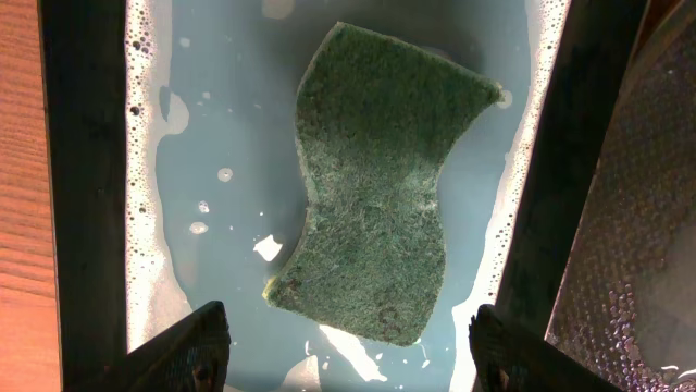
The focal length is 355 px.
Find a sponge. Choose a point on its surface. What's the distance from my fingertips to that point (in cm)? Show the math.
Where the fingertips would meet: pixel (347, 321), depth ~ 9.5 cm
Sponge: pixel (375, 186), depth ~ 13.6 cm
Forward = object depth - fingertip depth = 13.6 - 9.5 = 4.1 cm
Right of the fingertips ~ 1.0 cm
Down from the fingertips ~ -3.7 cm
Distance = sqrt(forward**2 + right**2 + down**2) = sqrt(4.1**2 + 1.0**2 + (-3.7)**2) = 5.6 cm
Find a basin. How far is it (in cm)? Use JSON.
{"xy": [81, 196], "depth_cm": 12.8}
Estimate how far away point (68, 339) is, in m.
0.131
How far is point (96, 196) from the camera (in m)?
0.134
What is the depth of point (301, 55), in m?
0.143
